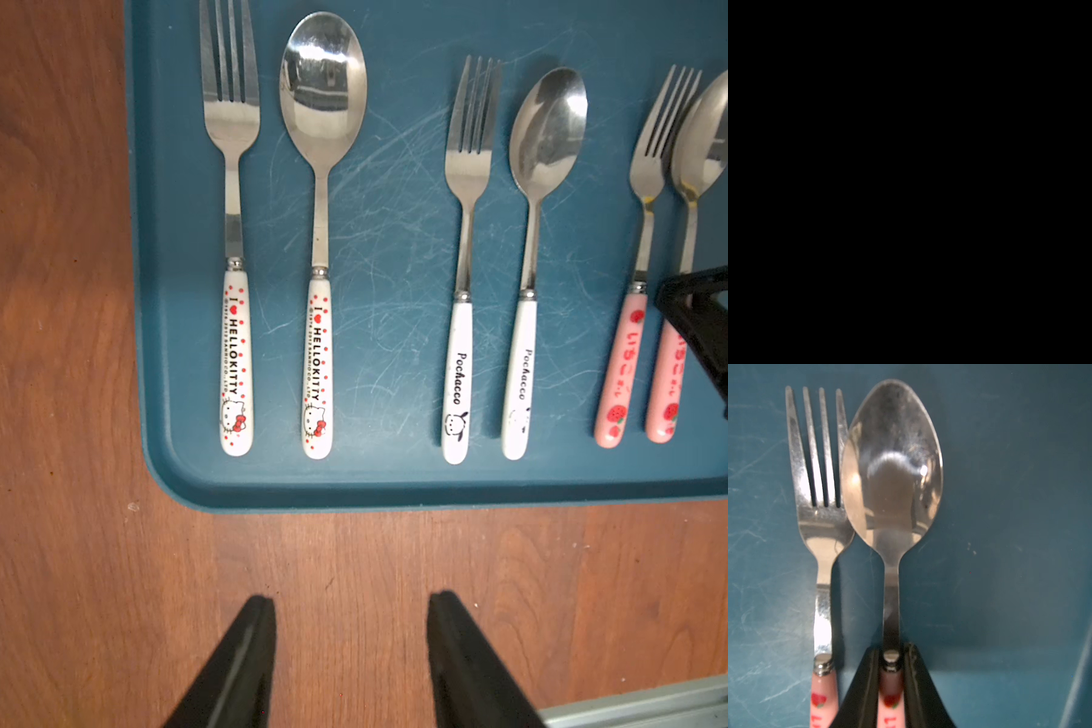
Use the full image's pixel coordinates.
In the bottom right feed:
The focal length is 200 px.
For alignment with the pink fork seen at x=819, y=515, is a left correction of the hand required?
yes
Forward gap along the tool axis between gripper tips and the pink fork seen at x=819, y=515 in centimetres? Just the number.
1.6
left/right + up/down from the gripper axis to the pink spoon seen at x=891, y=468
Give it in centimetres. Just the number. Use signs: + is right and down.
-0.1, -7.7
In the wrist cam, what up/down offset separates the end effector's pointing axis from the pink fork seen at x=819, y=515 in centimetres? Just the number. Use signs: + is down.
-6.0
how far forward must the claw go to be level with the pink spoon seen at x=891, y=468
Give it in centimetres. Just the number.
1.4
